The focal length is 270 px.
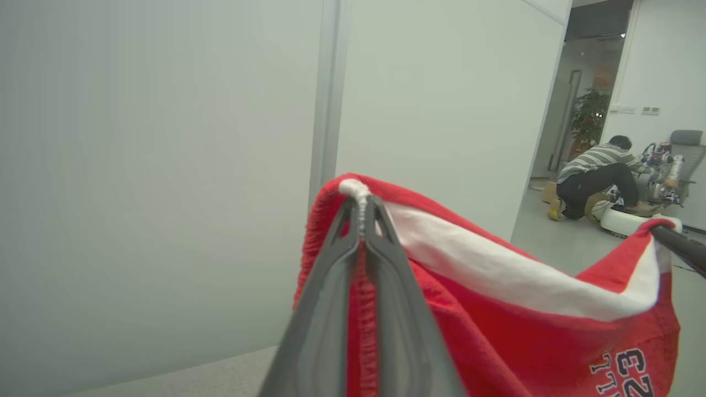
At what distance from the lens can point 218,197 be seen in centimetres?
57.8

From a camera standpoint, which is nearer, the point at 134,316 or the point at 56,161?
the point at 56,161

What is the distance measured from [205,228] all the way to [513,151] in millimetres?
1177

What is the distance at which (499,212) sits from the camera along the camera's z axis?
1.18 m

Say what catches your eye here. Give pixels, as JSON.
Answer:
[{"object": "grey chair", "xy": [686, 146]}, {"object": "person", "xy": [593, 176]}, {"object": "potted plant", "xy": [589, 115]}]

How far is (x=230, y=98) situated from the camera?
1.803ft

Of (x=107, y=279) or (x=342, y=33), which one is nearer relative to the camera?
(x=107, y=279)

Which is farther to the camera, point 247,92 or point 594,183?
point 594,183

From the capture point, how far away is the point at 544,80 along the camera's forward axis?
887 mm

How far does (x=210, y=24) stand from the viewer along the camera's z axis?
1.633ft

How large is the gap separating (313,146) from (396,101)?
0.27 m

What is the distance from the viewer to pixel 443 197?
0.97m

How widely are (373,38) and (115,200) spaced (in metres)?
0.63

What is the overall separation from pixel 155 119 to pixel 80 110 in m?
0.11

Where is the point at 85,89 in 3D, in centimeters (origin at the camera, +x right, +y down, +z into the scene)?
(-44.6, -16.6, 42.4)

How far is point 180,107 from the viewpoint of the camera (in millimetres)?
505

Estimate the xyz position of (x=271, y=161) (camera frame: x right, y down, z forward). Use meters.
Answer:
(-0.190, -0.063, 0.625)

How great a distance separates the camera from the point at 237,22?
0.52 meters
